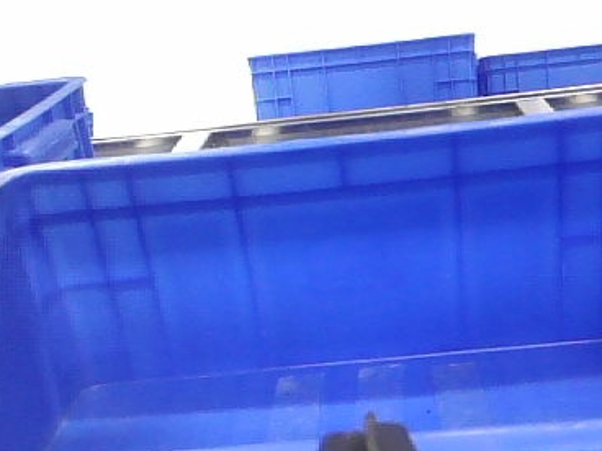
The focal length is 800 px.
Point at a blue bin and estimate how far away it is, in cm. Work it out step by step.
Location: (414, 71)
Edges: (253, 89), (475, 65)
Size in the image = sqrt((475 - 253)^2 + (89 - 65)^2) = 223 px
Physical size ≈ 43.3 cm
Distance from the camera = focal length * physical size / size in the image = 800 * 43.3 / 223 = 155.3 cm
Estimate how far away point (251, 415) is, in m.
0.518
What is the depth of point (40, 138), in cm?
68.6
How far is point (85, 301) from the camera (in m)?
0.541
